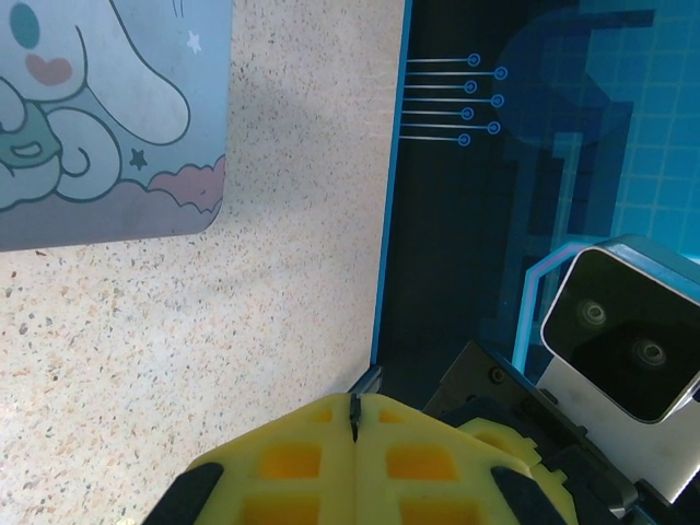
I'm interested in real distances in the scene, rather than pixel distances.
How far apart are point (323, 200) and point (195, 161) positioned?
274 millimetres

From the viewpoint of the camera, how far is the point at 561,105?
1.871 ft

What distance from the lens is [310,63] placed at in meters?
0.349

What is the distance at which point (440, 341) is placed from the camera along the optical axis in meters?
0.669

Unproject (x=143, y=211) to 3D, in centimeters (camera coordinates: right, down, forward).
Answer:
(-5.8, -1.4, 12.0)

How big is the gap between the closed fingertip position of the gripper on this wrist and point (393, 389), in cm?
64.2

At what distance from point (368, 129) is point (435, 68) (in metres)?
0.208

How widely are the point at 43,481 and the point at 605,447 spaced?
0.227 meters

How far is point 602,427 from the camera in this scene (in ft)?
0.494

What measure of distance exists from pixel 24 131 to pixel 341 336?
1.452 feet

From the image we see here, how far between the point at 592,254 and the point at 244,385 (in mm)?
264

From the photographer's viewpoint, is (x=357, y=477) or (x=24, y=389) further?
(x=24, y=389)

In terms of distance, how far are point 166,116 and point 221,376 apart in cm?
21.3

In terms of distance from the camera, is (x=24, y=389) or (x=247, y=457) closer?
(x=247, y=457)

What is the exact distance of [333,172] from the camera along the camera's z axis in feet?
1.383

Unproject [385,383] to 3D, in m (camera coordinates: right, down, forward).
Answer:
(0.059, 0.202, 0.709)

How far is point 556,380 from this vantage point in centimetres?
16.3

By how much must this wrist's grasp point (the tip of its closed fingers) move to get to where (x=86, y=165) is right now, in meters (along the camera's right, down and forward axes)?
(-0.065, -0.057, 0.009)

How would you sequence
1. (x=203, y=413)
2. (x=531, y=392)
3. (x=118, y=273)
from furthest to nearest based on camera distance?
(x=203, y=413), (x=118, y=273), (x=531, y=392)

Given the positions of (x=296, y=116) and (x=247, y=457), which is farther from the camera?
(x=296, y=116)

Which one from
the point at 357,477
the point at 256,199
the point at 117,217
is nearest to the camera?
the point at 357,477

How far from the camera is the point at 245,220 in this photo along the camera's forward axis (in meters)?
0.295

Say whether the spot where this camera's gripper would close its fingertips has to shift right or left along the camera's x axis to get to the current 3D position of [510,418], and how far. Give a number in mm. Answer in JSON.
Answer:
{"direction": "right", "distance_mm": 52}

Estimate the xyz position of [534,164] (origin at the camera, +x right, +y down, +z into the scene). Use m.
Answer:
(0.257, -0.136, 0.591)

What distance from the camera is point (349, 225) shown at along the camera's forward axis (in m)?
0.484

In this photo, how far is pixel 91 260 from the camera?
18.9 cm

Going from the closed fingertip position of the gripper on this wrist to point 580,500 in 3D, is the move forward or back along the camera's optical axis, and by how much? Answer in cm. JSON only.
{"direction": "forward", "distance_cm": 2.5}
